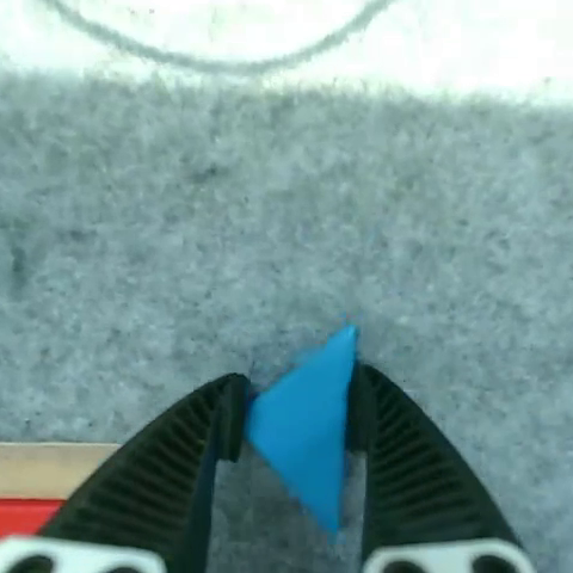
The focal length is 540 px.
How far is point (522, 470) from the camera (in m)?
0.120
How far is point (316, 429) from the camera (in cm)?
10.8
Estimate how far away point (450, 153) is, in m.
0.109
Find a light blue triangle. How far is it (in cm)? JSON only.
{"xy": [307, 418], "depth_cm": 10.8}
